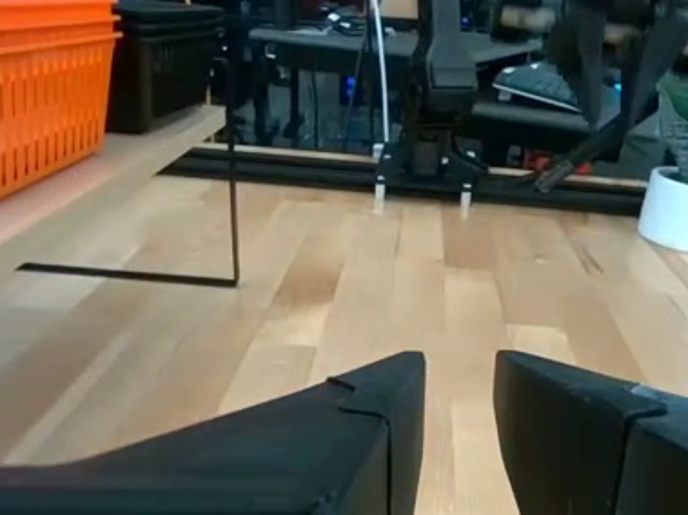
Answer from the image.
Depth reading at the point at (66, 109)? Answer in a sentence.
Along the camera's viewing axis, the point at (66, 109) is 0.285 m out.
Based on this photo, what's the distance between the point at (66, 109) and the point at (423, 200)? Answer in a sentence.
The distance separating the point at (66, 109) and the point at (423, 200) is roughly 0.510 m.
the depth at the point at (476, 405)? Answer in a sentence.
The distance between the lens and the point at (476, 405) is 0.366 m.
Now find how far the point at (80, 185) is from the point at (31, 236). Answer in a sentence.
The distance separating the point at (31, 236) and the point at (80, 185) is roughly 0.048 m.
